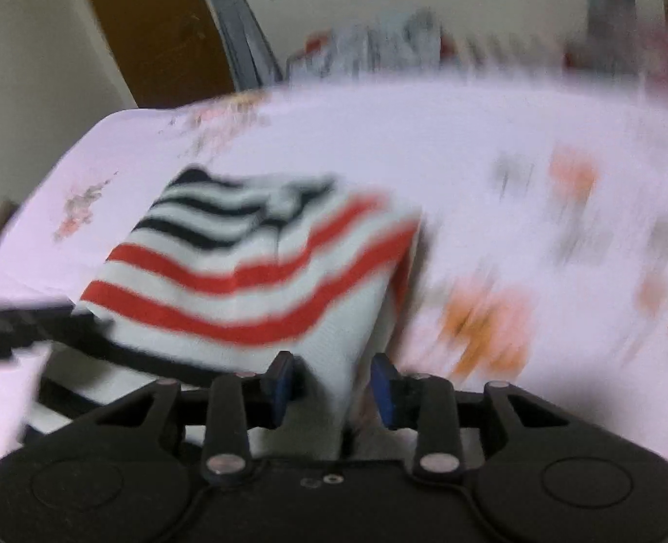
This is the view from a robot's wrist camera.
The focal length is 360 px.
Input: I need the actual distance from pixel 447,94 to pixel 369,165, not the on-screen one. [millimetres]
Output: about 177 millimetres
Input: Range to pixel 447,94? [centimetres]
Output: about 39.7 centimetres
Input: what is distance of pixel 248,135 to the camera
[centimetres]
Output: about 44.2 centimetres
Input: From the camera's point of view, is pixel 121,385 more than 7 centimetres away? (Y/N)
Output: Y
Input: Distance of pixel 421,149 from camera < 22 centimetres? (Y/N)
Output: N
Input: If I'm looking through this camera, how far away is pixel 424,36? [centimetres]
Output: about 111.6 centimetres
